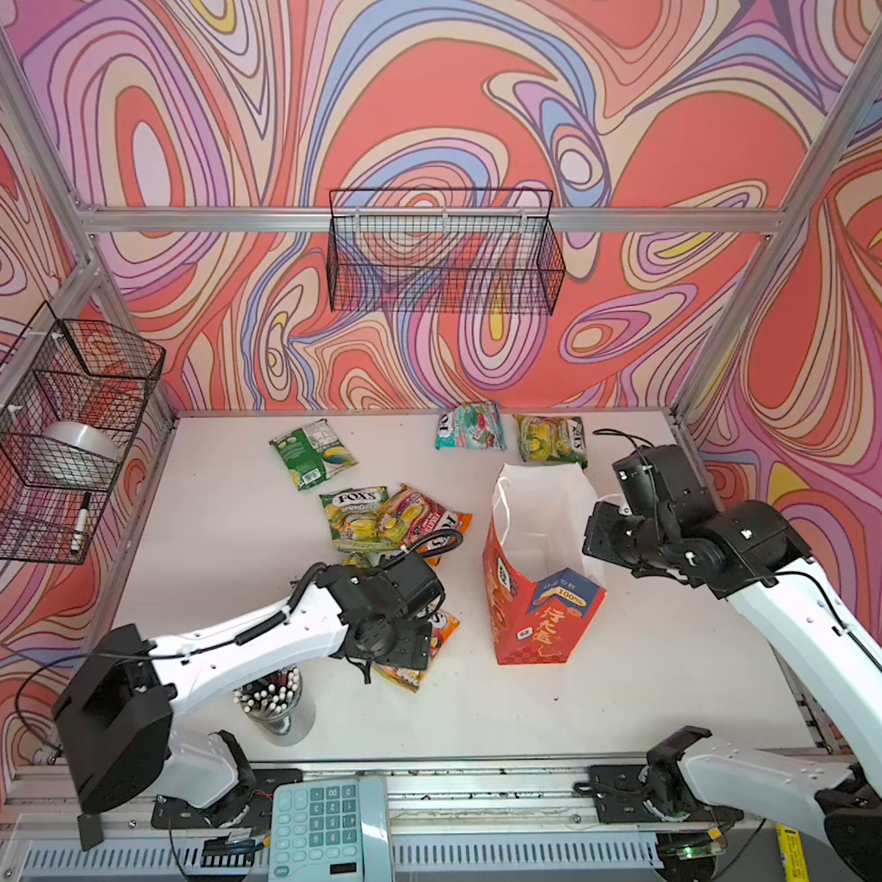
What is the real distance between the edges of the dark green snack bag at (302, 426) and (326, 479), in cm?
13.9
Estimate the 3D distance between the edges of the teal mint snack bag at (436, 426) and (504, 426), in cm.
15.3
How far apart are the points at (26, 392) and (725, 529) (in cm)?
87.0
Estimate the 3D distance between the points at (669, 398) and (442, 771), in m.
0.970
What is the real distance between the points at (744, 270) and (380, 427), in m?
0.776
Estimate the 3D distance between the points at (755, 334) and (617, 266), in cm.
30.1
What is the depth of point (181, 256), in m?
0.983
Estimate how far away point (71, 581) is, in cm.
90.9
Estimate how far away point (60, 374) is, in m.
0.749
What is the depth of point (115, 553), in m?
1.050
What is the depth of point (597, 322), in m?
1.112
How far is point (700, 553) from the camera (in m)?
0.470
